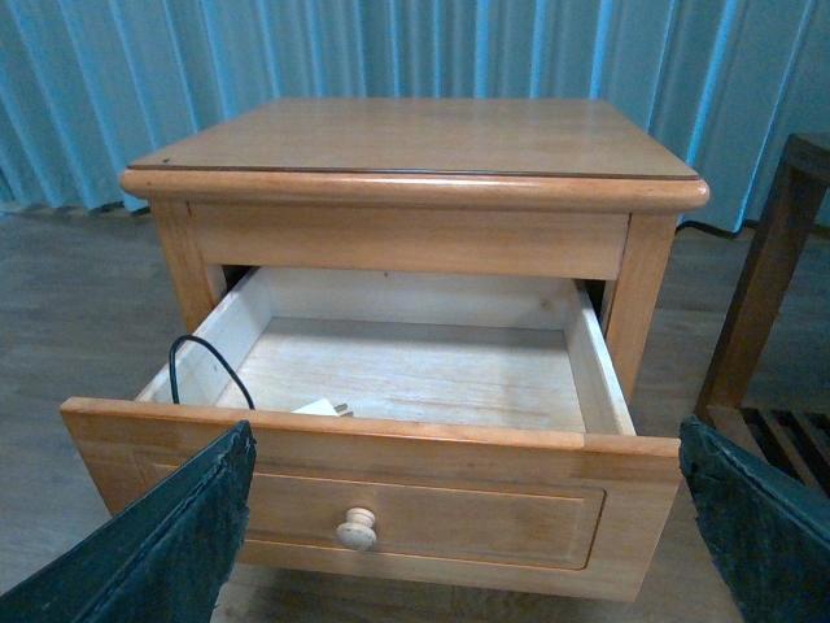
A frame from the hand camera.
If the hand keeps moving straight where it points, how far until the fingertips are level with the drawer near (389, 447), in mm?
Approx. 141 mm

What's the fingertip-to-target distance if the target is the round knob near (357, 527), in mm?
Approx. 237 mm

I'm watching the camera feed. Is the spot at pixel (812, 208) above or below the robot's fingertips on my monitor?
Above

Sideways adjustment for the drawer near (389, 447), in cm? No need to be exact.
Left: 2 cm

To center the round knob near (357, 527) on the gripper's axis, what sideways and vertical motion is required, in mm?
Left: 44 mm; down: 194 mm

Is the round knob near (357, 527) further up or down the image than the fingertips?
Down

